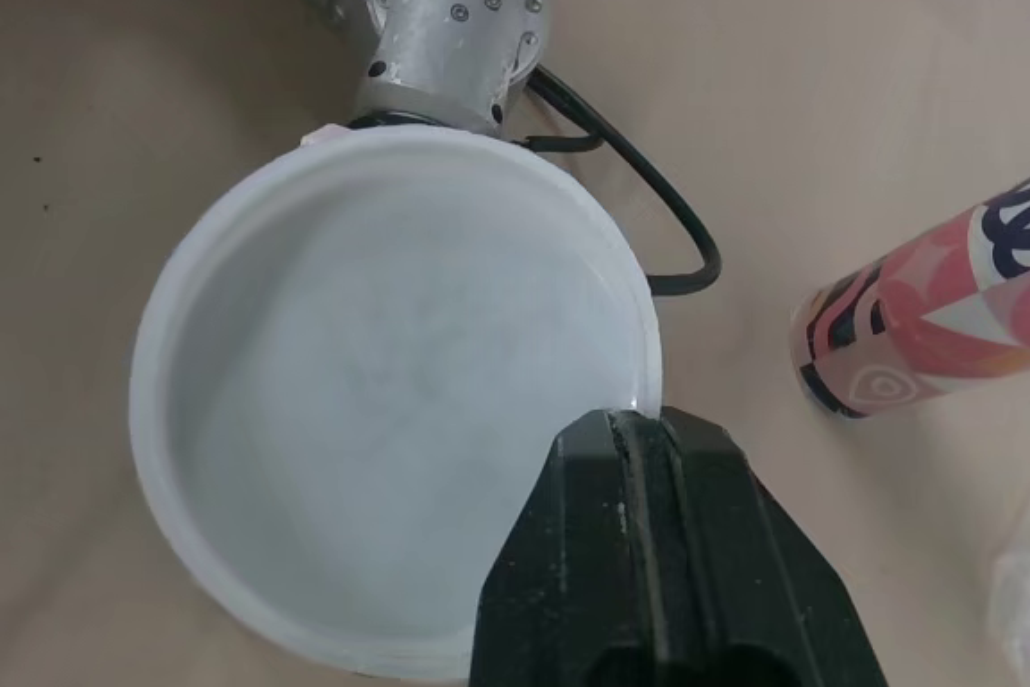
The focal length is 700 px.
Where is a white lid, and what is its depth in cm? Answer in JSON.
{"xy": [376, 335], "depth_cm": 10.8}
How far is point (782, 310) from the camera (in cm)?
33.1
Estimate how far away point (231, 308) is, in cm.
9.4
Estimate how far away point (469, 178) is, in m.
0.101
